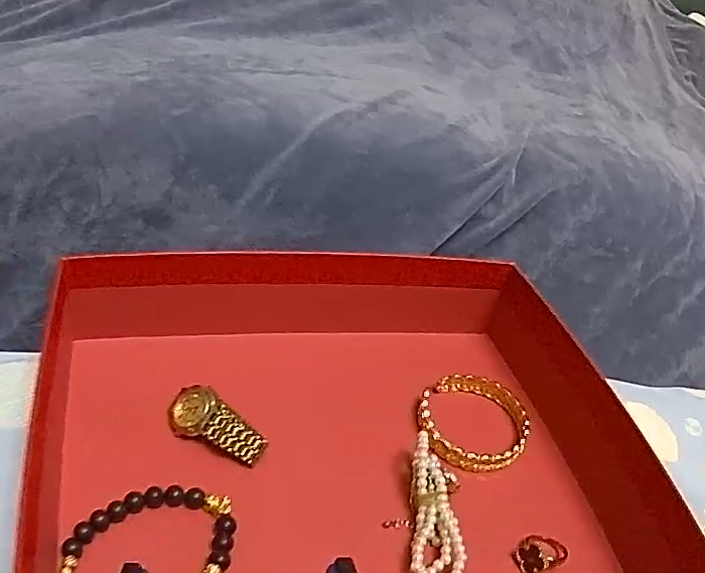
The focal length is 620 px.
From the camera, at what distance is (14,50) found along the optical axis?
76.5 centimetres

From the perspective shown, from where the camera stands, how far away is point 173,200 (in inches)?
26.11

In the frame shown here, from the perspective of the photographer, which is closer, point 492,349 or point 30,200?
point 492,349

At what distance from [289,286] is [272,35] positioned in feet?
2.375

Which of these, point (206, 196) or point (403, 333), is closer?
point (403, 333)

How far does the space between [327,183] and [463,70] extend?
1.331 feet

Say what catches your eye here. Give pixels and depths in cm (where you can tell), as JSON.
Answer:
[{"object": "sofa", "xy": [237, 85], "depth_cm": 70.5}, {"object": "pearl strand", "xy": [435, 524]}, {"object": "red tray", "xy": [628, 456], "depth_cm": 24.7}, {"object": "gold watch", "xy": [218, 423], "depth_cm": 25.1}, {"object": "red stone", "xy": [539, 554], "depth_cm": 23.7}, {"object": "dark bead bracelet", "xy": [149, 551]}]

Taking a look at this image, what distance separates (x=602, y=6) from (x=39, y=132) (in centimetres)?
115.0

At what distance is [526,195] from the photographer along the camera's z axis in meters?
0.783

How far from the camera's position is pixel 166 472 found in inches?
9.31

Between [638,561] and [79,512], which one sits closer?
[79,512]

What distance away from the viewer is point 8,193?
0.606 meters

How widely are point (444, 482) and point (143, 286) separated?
0.166 meters

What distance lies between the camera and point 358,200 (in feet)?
2.359

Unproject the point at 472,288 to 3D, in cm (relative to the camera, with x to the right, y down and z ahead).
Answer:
(6.7, -0.1, 34.5)

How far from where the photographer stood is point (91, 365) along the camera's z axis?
0.914ft

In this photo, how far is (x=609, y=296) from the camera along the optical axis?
2.772ft

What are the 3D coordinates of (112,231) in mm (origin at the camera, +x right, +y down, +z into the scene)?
(-259, -68, 652)
